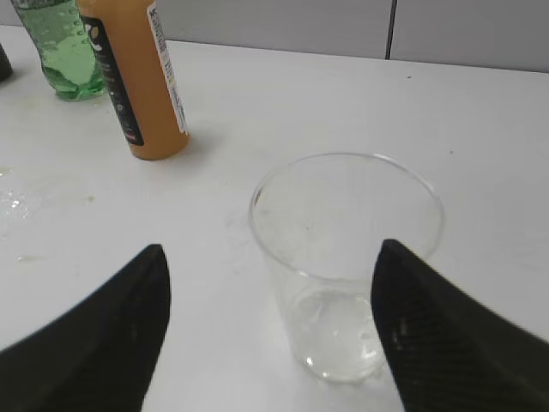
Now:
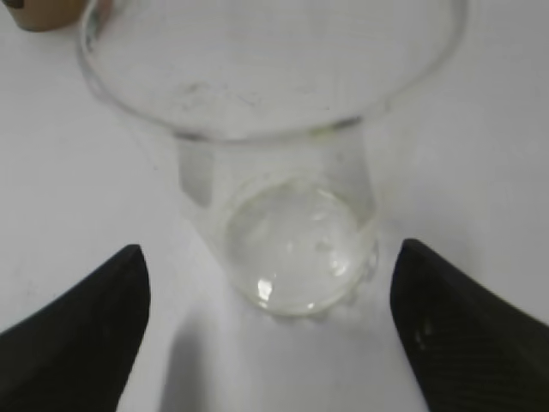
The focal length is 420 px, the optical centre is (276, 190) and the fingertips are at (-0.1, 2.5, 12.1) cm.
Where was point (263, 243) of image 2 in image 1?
[318, 327]
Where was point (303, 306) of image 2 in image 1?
[343, 375]
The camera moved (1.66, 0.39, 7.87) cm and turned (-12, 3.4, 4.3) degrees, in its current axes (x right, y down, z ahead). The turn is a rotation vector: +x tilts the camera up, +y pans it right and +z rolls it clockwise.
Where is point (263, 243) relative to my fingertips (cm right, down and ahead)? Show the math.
Match in image 1: (318, 327)
Lens distortion: small
Without the rotation = (318, 327) rotated by (12, -3.4, -4.3) degrees = (298, 232)
Disparity in x = 298 - 263 = 35 px
Pixels from centre = 298 - 276 = 22 px
Depth = (focal length * move right - pixels from centre * move ahead) / disparity = (420 * 1.66 - 22 * 7.87) / 35 = (697.2 - 173.14) / 35 = 524.06 / 35 = 15.0 cm
Right of the camera = (x - centre x) * depth / focal length = (263 - 276) * 15.0 / 420 = -0.5 cm
Down from the camera = (y - centre y) * depth / focal length = (243 - 190) * 15.0 / 420 = 1.9 cm
Offset = (right, down, depth) - fingertips = (-0.5, 1.9, 15.0) - (-0.1, 2.5, 12.1) = (-0.4, -0.6, 2.9) cm
Between the fingers? no
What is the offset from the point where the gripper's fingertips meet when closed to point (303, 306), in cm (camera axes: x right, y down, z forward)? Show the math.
Match in image 1: (343, 375)
Lens distortion: small
Without the rotation = (343, 375) rotated by (12, -3.4, -4.3) degrees = (324, 272)
Disparity in y = 272 - 306 = -34 px
Pixels from centre = 272 - 190 = 82 px
Depth = (focal length * move down - pixels from centre * move ahead) / disparity = (420 * 0.39 - 82 * 7.87) / (-34) = (163.8 - 645.34) / (-34) = -481.54 / (-34) = 14.2 cm
Right of the camera = (x - centre x) * depth / focal length = (303 - 276) * 14.2 / 420 = 0.9 cm
Down from the camera = (y - centre y) * depth / focal length = (306 - 190) * 14.2 / 420 = 3.9 cm
Offset = (right, down, depth) - fingertips = (0.9, 3.9, 14.2) - (-0.1, 2.5, 12.1) = (1.0, 1.4, 2.1) cm
Between the fingers? no
